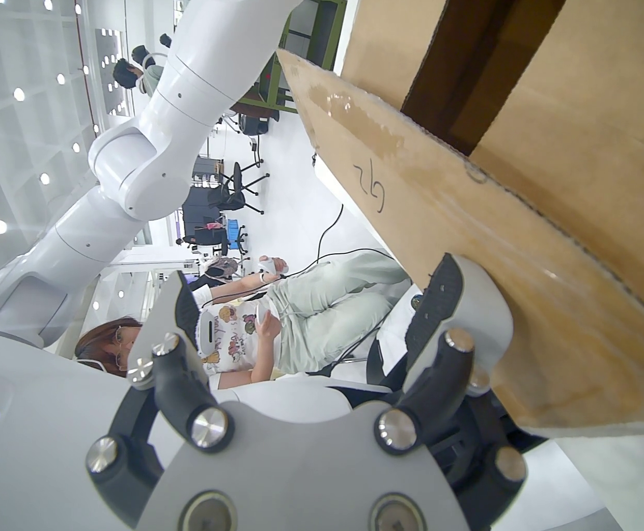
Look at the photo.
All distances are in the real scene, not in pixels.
[INFO] range the spot at (223, 202) to the spot at (284, 386): 347 cm
[INFO] larger camera distance the spot at (145, 8) or the spot at (330, 387): The spot at (145, 8)
[INFO] foreground pick, the spot at (284, 386) vs the spot at (290, 374): The spot at (284, 386)
[INFO] the spot at (223, 202) or the spot at (490, 236) nearer camera: The spot at (490, 236)
[INFO] range to the spot at (213, 197): 353 cm
[INFO] est. distance the spot at (213, 197) to the spot at (490, 236): 396 cm
